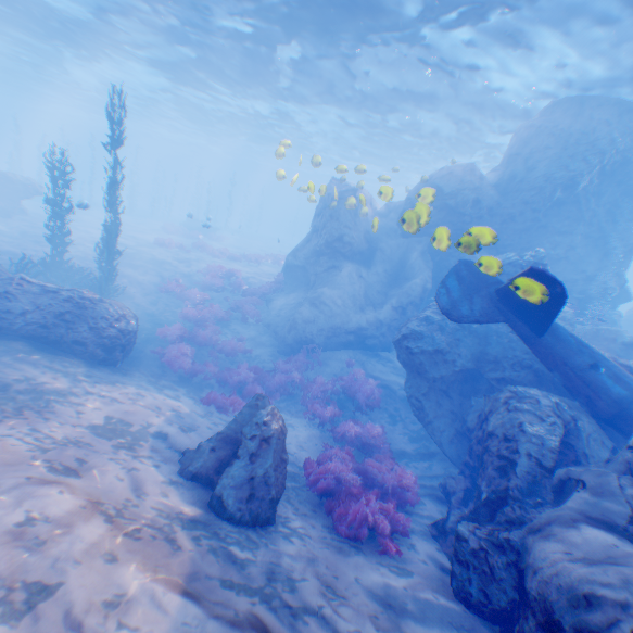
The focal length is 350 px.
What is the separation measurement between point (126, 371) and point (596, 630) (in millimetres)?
11673

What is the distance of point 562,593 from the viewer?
4.09 metres

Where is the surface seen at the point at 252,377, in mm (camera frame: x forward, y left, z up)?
(14060, 2579, -2432)

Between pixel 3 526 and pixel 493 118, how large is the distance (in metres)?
26.8

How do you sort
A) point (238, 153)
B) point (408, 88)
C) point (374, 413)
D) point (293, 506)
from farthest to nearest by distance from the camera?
point (238, 153) → point (408, 88) → point (374, 413) → point (293, 506)

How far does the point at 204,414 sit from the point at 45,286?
626 cm

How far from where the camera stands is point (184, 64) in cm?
2387

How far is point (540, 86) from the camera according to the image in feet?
53.2

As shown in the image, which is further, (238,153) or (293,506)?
(238,153)

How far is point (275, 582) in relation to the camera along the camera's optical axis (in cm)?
445

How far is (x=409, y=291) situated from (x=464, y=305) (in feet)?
22.0

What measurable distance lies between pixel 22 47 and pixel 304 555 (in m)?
41.9

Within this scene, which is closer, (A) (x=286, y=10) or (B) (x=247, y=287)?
(A) (x=286, y=10)

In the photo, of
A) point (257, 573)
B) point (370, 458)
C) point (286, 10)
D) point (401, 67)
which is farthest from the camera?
point (401, 67)

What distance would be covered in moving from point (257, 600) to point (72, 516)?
2339 millimetres

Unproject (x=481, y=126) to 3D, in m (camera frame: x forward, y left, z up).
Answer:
(22.91, -11.05, 12.74)

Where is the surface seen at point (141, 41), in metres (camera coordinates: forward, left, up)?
(21.58, 11.00, 17.30)

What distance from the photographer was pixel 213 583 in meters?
4.00

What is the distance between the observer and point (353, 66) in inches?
728

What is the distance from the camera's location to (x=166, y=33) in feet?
64.2

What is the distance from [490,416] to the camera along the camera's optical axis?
325 inches

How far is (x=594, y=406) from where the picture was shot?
8.60 meters
